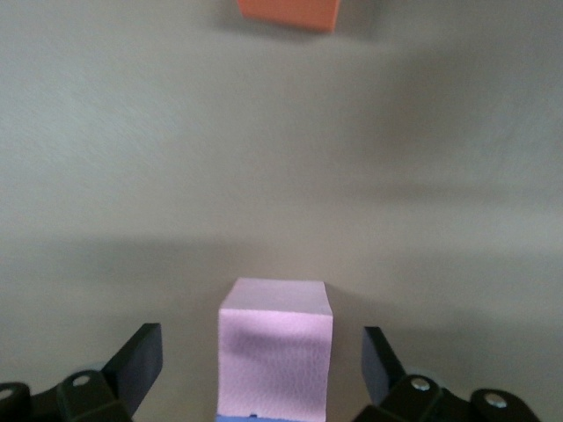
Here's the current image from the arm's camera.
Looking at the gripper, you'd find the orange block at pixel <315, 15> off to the right in this shot.
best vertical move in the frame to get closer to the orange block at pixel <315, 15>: up
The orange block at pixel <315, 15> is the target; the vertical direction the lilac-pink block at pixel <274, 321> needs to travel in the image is up.
